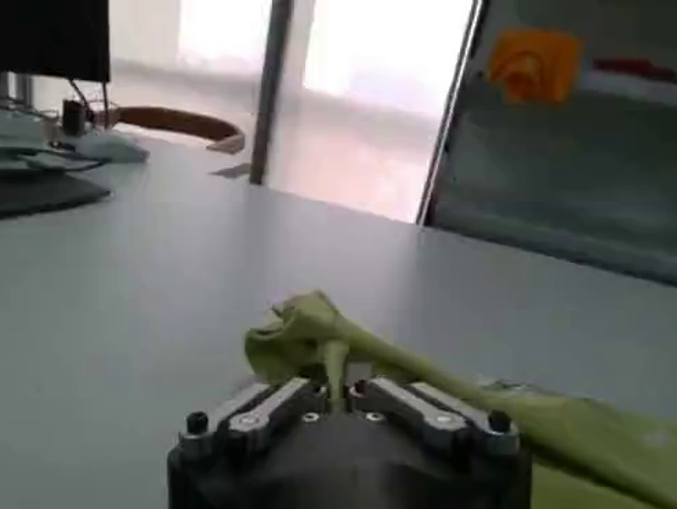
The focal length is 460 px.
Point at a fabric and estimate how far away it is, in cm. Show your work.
Location: (536, 56)
Opposite edges: (489, 65), (578, 65)
Size in pixels = 578 - 489 = 89 px
True size ≈ 18.5 cm
Depth = focal length × true size / size in pixels = 460 × 18.5 / 89 = 95.6 cm
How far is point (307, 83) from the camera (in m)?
1.731
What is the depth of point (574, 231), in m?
1.124
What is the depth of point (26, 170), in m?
0.473
